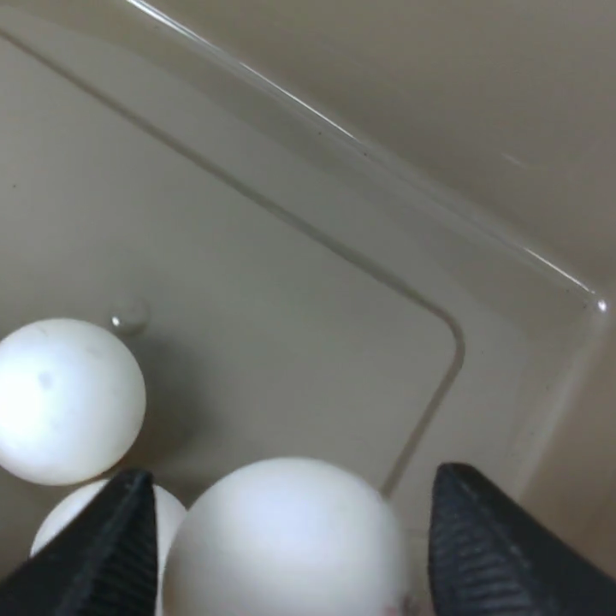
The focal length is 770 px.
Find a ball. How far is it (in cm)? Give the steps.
Position in the image: (61, 390)
Endpoints: (59, 319), (59, 484)
Span in the image = 484 - 319 = 165 px
Real span ≈ 3.7 cm
Depth = focal length · real span / span in the image = 770 · 3.7 / 165 = 17.3 cm
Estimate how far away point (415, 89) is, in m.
0.21
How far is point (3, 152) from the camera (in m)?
0.22
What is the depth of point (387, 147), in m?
0.23
